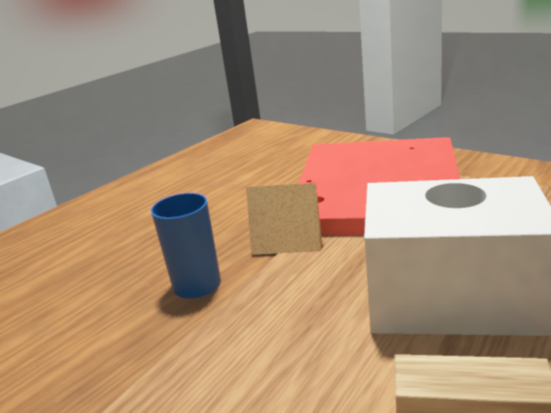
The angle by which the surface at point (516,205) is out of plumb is 90°.
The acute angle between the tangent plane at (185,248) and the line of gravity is 1°.
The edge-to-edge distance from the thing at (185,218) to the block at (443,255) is 128 mm.
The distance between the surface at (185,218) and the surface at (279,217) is 103 mm.
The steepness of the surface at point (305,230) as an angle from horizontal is 69°.
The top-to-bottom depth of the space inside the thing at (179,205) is 74 mm.
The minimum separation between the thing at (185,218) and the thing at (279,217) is 37 mm.
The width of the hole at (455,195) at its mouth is 42 mm.
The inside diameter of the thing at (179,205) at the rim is 43 mm.
